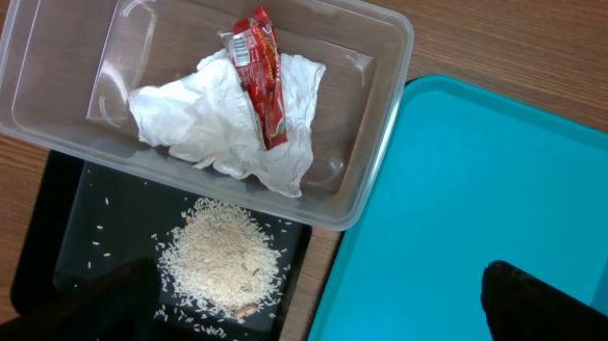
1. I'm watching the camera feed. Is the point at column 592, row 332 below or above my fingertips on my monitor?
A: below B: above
A
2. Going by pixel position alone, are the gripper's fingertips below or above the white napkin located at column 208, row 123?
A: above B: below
B
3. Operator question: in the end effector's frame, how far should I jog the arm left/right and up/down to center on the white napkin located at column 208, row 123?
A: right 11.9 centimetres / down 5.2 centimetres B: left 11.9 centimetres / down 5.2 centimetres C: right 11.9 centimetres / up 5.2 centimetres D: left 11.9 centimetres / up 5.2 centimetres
B
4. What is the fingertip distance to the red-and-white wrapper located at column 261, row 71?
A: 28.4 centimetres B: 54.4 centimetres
A
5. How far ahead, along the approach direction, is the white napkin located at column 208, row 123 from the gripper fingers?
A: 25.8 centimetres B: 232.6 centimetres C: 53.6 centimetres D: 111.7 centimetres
A
